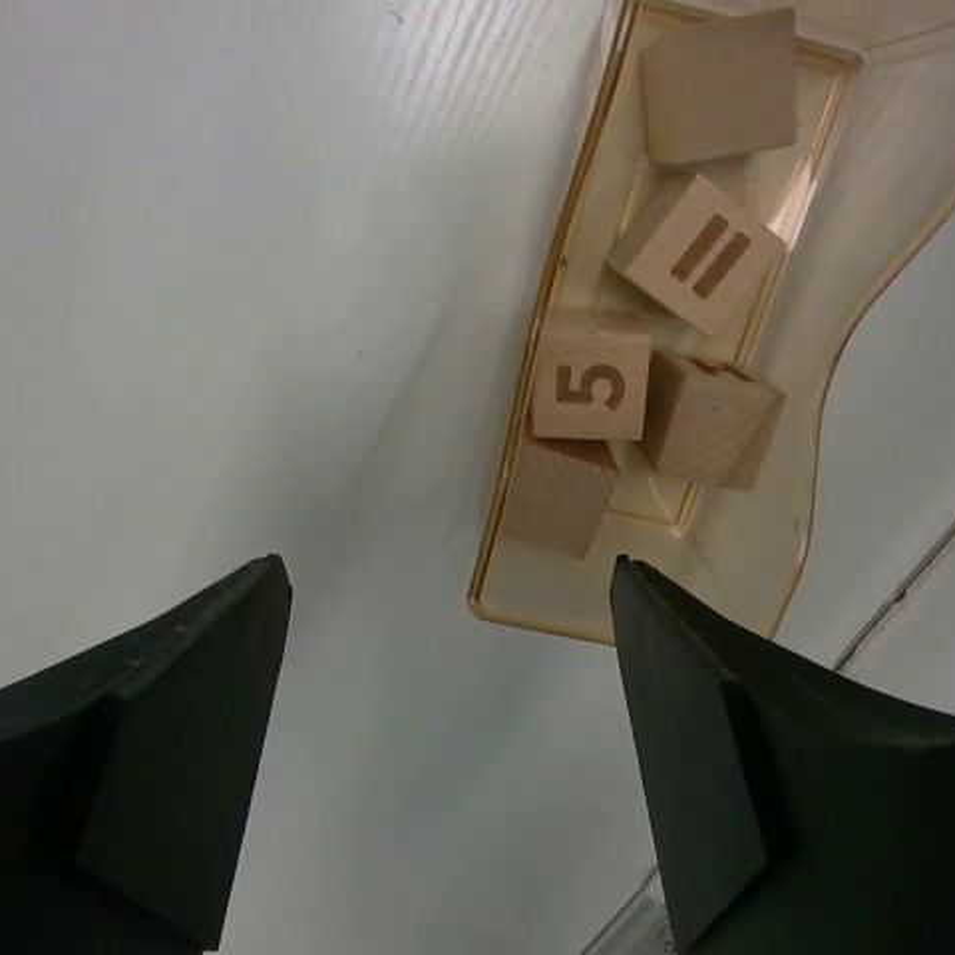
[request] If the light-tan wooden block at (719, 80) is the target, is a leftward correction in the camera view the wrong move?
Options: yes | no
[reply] yes
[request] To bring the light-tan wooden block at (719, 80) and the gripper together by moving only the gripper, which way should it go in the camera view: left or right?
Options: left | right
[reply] right
